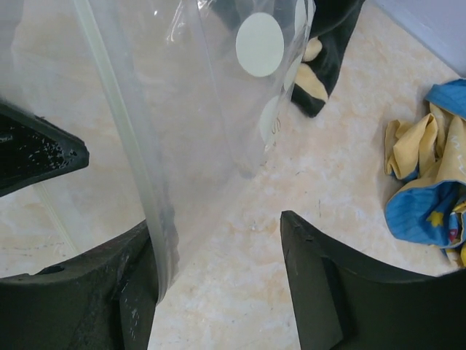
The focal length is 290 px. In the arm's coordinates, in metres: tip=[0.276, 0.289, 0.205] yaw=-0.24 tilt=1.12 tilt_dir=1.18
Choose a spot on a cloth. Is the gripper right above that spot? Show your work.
Cloth: pixel (424, 149)
Spot straight below the gripper: (176, 229)
Offset right in the picture ≈ 0.336 m
Offset up in the picture ≈ 0.115 m
Picture right, in the arm's axes = (cos(yaw), sin(yaw)) = (cos(-0.24), sin(-0.24)) = (0.971, -0.238)
Picture up, in the arm's axes = (-sin(yaw), cos(yaw)) = (0.238, 0.971)
Move = offset right × picture right + offset up × picture up = 0.336 × (0.971, -0.238) + 0.115 × (0.238, 0.971) = (0.354, 0.032) m
Target = tip + move = (0.276, 0.289) + (0.354, 0.032) = (0.630, 0.321) m
Length of the move = √(0.354² + 0.032²) = 0.355 m
Lined up (within 0.02 m)? 0.355 ≥ 0.02, so no
